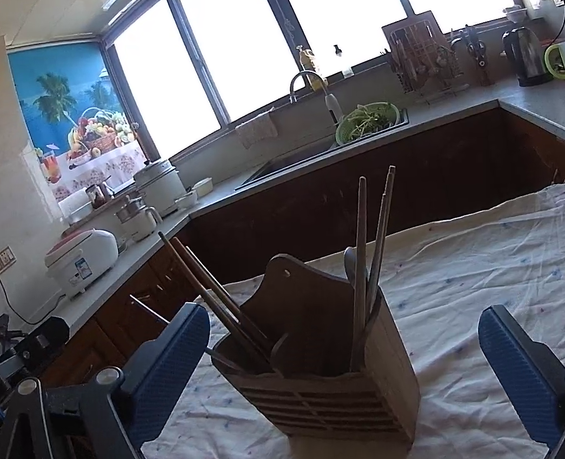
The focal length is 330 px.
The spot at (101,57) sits 204 centimetres from the camera.
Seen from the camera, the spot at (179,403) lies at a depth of 44 centimetres.
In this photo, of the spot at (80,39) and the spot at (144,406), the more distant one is the spot at (80,39).
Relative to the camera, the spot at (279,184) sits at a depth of 135 centimetres.
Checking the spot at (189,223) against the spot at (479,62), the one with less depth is the spot at (479,62).
